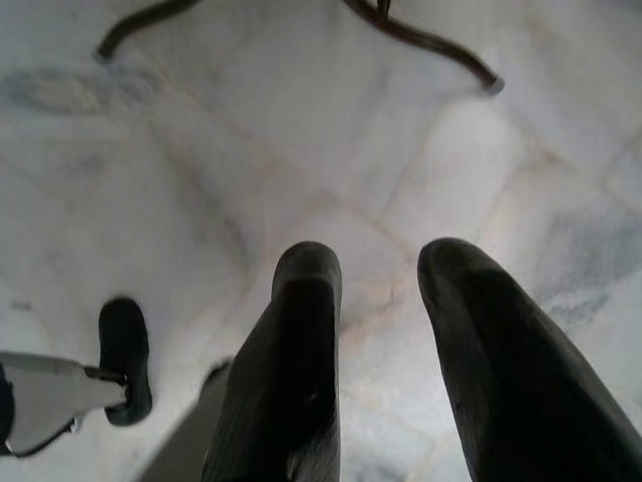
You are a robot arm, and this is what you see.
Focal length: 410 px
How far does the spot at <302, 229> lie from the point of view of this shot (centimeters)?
approx. 66.3 cm

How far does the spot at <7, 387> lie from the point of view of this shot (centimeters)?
approx. 38.8 cm

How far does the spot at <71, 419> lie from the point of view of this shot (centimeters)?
approx. 46.9 cm

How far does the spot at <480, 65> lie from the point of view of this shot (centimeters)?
approx. 65.3 cm

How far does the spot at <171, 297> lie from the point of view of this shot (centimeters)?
approx. 66.4 cm

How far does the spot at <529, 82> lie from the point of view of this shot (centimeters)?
approx. 65.8 cm

